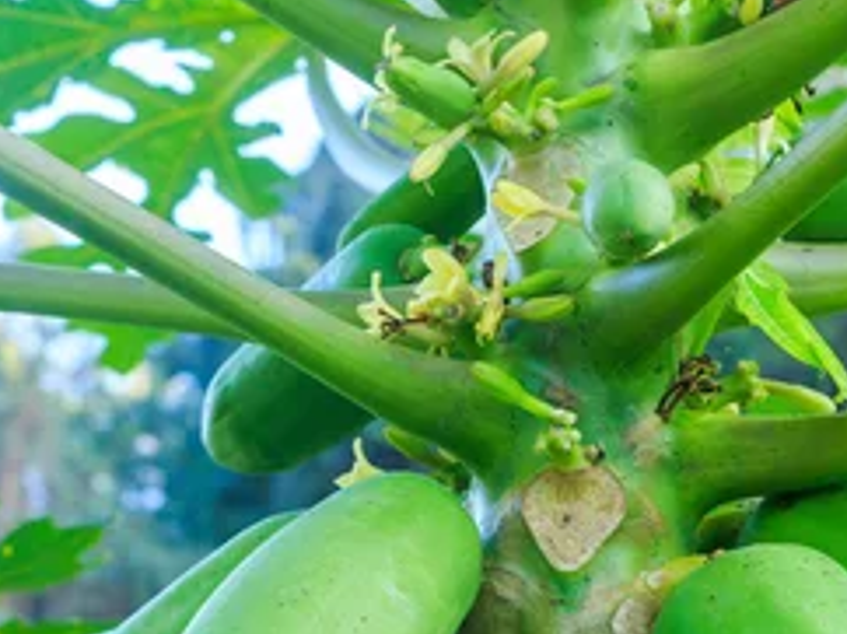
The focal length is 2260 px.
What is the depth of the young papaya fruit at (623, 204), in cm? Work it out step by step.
Opposite edges: (627, 156), (627, 264)
Real span: about 5.8 cm
Apparent span = 264 - 156 = 108 px
Distance from the camera = focal length * real span / apparent span = 2260 * 5.8 / 108 = 121.4 cm
